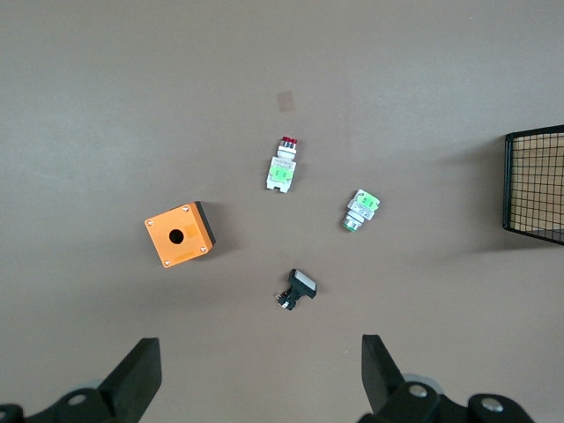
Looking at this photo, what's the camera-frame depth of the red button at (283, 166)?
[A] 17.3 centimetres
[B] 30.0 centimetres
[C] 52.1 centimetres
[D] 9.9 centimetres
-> [C]
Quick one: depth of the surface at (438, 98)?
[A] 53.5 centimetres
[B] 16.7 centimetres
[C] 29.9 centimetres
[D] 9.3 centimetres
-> [A]
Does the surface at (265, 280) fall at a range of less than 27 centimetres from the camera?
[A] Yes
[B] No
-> [B]
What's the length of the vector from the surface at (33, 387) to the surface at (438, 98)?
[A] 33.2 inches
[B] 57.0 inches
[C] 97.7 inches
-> [A]
